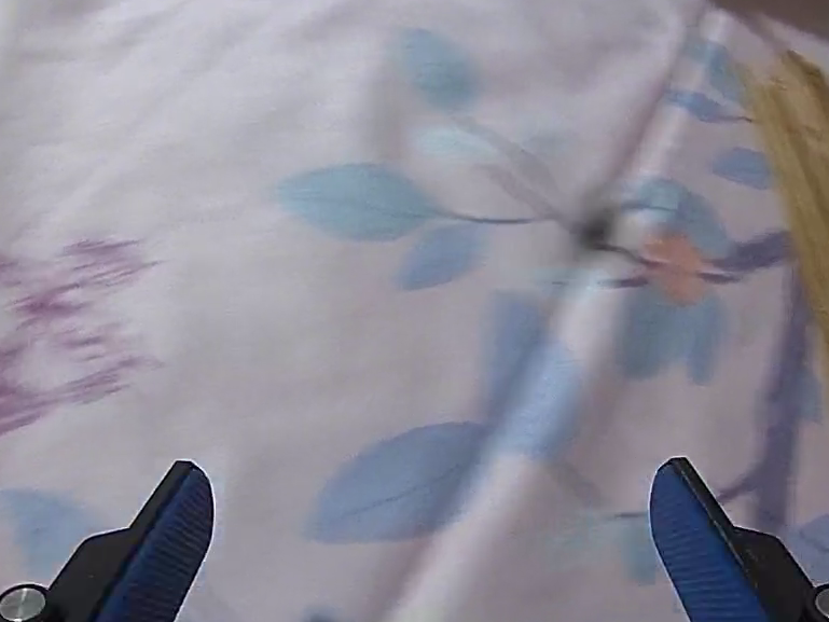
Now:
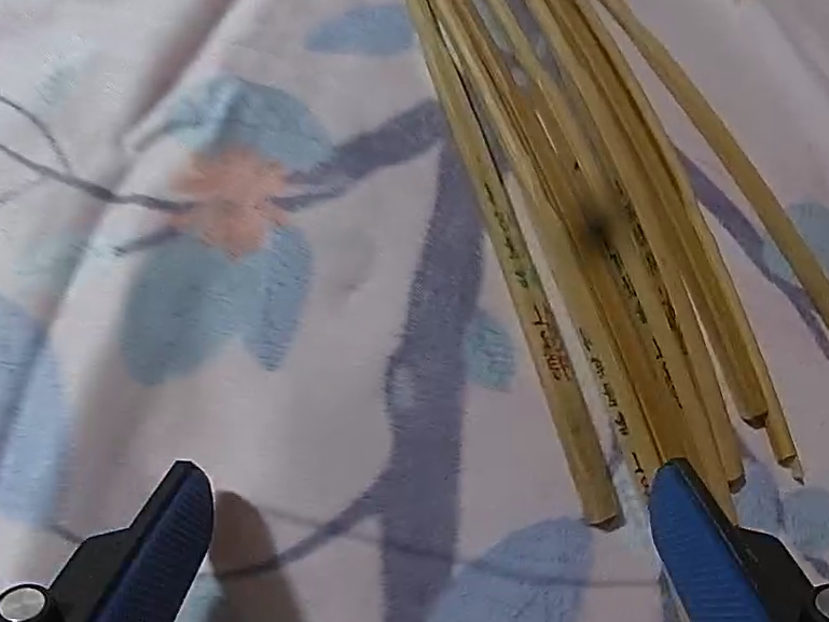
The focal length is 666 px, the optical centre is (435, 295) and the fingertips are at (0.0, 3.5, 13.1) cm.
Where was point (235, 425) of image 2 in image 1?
[678, 417]
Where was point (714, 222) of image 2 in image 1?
out of view
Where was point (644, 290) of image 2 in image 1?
out of view
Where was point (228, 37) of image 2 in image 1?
[663, 148]
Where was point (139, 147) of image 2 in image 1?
[615, 213]
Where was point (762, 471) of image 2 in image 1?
out of view
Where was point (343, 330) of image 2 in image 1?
[739, 369]
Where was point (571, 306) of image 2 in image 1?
out of view
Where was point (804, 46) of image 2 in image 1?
out of view
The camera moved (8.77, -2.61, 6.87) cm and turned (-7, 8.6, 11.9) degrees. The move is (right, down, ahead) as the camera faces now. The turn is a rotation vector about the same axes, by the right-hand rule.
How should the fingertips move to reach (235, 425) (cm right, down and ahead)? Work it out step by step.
Match in image 1: (678, 417)
Lens distortion: too large to triangulate
Depth by eye ~ 12.9 cm
Right of the camera ~ -4.1 cm
Down from the camera ~ 2.6 cm
From the fingertips = (right, down, depth) - fingertips = (-4.1, 2.6, 12.9) - (0.0, 3.5, 13.1) = (-4.1, -0.9, -0.2) cm
Between the fingers? maybe
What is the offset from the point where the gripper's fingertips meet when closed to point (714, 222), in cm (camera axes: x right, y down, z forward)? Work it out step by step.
Match in image 1: out of view, so can't triangulate
Depth by eye ~ 17.5 cm
Right of the camera ~ 7.8 cm
Down from the camera ~ -2.0 cm
From the fingertips = (right, down, depth) - fingertips = (7.8, -2.0, 17.5) - (0.0, 3.5, 13.1) = (7.8, -5.5, 4.4) cm
Between the fingers? no
